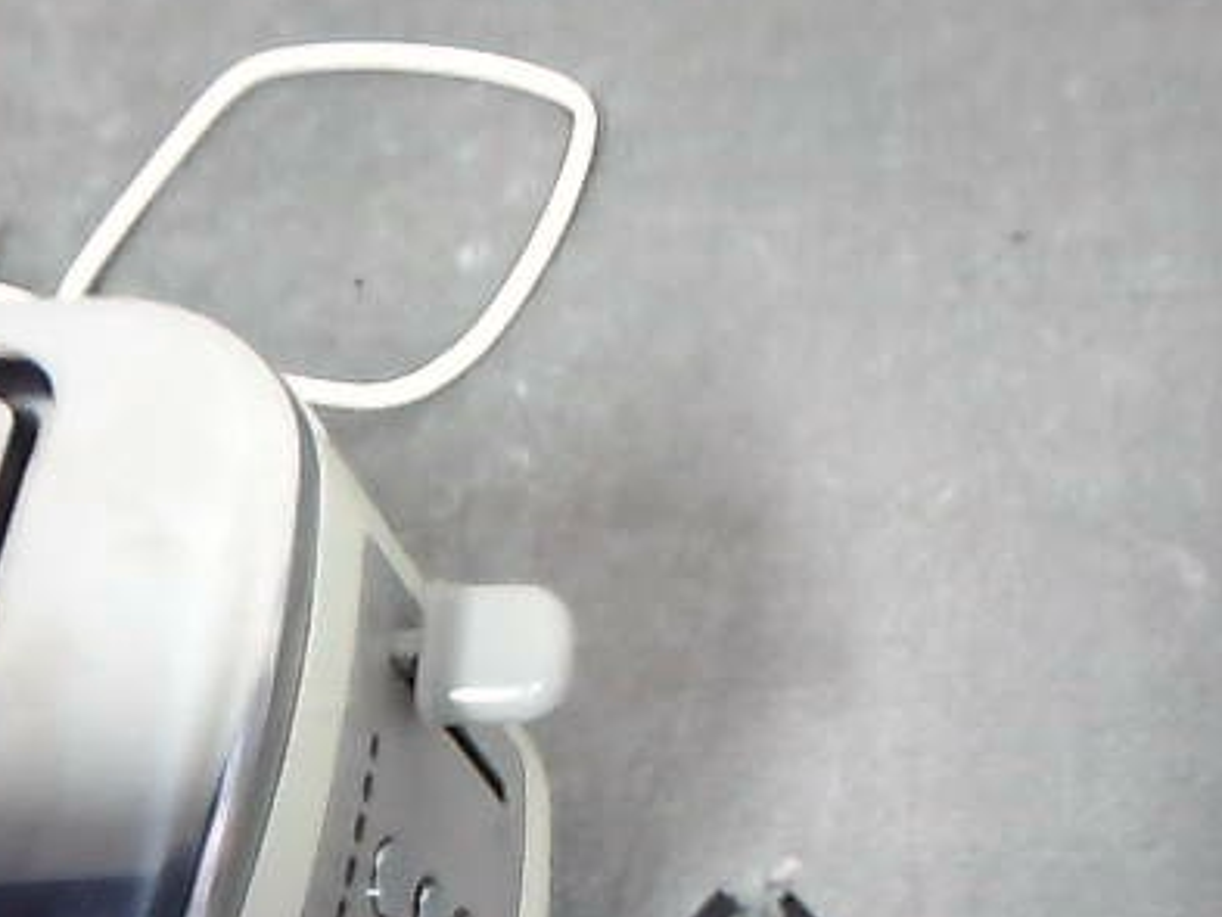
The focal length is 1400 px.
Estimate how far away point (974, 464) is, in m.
0.43
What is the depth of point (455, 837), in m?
0.29
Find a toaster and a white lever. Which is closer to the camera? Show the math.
Toaster: at (41, 809), depth ~ 20.2 cm
White lever: at (495, 657), depth ~ 26.2 cm
Compare the depths: 20.2 < 26.2
Answer: toaster
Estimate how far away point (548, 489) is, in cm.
44.5
